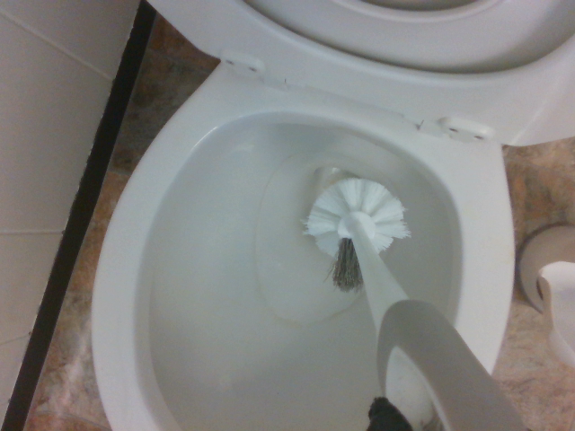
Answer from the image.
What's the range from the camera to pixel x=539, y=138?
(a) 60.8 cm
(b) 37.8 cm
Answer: (b)
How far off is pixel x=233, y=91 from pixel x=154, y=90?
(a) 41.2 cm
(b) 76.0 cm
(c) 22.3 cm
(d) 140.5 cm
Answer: (a)
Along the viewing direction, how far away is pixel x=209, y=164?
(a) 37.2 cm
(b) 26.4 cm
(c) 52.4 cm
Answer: (c)
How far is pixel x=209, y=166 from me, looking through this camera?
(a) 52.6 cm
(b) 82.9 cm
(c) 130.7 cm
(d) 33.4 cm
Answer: (a)
